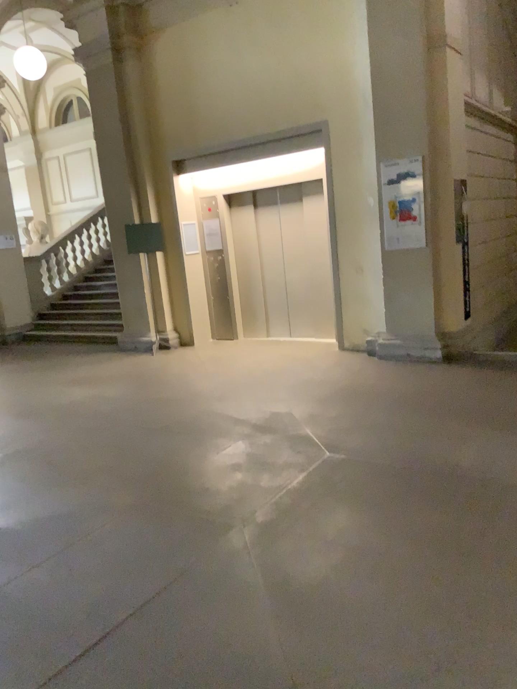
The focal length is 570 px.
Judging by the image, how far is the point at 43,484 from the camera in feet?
12.6

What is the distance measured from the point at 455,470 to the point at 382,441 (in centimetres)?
65

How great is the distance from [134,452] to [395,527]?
2.12 metres

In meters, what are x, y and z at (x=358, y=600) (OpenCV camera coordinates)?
(0.41, 1.06, 2.31)

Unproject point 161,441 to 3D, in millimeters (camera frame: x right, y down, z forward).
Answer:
(-734, 801, 4395)

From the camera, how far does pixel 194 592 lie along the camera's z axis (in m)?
2.47

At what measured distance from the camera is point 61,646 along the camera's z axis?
7.25 feet

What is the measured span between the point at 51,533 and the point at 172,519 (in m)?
0.67

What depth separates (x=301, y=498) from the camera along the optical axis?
10.6 feet

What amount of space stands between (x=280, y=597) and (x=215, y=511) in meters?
0.88

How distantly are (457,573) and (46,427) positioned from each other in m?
3.70

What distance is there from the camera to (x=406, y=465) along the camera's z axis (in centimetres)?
353

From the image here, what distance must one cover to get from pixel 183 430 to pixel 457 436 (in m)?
2.07

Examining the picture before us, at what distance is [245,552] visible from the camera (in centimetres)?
275

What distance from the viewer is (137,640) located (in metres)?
2.20

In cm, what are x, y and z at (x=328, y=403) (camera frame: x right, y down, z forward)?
(61, 57, 489)

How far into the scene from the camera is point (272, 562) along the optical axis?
2.63 m

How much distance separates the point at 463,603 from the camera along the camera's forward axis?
2.23 m
